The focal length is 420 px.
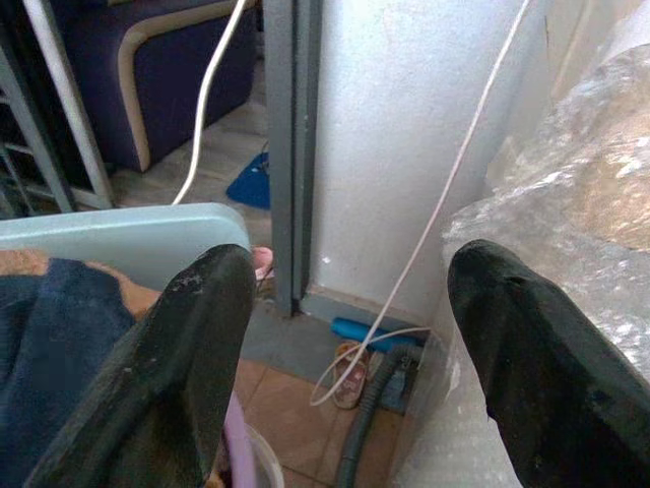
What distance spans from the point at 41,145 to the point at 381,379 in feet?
3.200

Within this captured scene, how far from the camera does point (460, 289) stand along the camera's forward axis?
9.8 cm

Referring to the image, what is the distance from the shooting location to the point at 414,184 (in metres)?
0.778

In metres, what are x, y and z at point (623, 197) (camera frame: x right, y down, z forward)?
(0.098, -0.015, 0.136)

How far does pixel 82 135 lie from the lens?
1091mm

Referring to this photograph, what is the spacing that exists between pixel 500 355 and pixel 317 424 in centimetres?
87.2

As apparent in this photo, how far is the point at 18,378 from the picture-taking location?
18.3cm

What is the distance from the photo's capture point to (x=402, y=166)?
2.508ft

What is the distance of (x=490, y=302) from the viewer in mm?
82

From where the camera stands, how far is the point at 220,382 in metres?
0.077

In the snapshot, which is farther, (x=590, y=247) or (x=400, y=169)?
(x=400, y=169)

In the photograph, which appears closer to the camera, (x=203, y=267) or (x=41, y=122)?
(x=203, y=267)

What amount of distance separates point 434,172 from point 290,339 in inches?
20.84

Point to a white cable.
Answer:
[441, 202]

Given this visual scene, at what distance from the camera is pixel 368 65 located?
0.677 meters

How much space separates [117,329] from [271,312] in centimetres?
85.9

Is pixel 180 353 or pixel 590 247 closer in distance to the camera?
pixel 180 353

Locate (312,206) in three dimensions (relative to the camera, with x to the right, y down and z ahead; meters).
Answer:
(-0.034, -0.074, 0.882)
